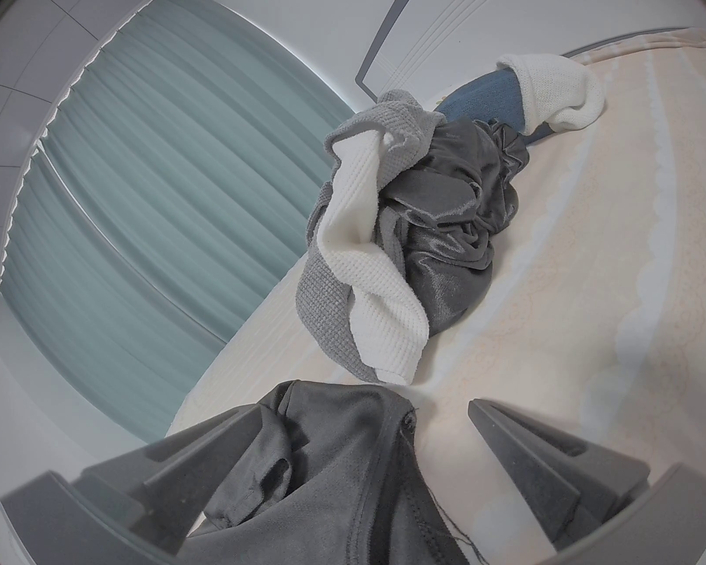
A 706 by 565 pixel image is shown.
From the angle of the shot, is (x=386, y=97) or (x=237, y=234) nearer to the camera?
(x=386, y=97)

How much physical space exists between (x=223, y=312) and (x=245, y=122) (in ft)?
4.007

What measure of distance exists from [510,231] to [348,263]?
12.6 centimetres

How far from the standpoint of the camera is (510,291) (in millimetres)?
115

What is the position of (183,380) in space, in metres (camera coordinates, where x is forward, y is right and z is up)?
(1.421, -1.322, -0.745)

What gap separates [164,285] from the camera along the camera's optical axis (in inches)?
49.70

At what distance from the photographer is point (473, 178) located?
0.151m

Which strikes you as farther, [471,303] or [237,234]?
[237,234]

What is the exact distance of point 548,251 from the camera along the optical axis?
10.9cm

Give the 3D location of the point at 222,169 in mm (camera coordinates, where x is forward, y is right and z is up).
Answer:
(1200, -796, 694)

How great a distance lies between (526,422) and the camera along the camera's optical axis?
0.057 metres

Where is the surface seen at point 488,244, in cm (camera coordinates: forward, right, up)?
(13.8, 9.1, 2.6)

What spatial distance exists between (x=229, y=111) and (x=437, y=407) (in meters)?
1.710

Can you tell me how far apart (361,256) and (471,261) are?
0.063 meters

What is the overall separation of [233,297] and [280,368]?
4.256 ft

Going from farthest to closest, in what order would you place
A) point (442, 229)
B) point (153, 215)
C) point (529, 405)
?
point (153, 215) > point (442, 229) > point (529, 405)

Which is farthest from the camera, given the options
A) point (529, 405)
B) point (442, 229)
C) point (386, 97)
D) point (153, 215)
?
point (153, 215)

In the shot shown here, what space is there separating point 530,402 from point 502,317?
49 mm

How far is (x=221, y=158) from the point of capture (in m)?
1.182

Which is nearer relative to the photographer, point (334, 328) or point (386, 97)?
point (334, 328)

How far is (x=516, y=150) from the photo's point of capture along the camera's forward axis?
0.625 feet

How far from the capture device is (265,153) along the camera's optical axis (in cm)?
124.3

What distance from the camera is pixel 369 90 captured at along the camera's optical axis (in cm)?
105.9
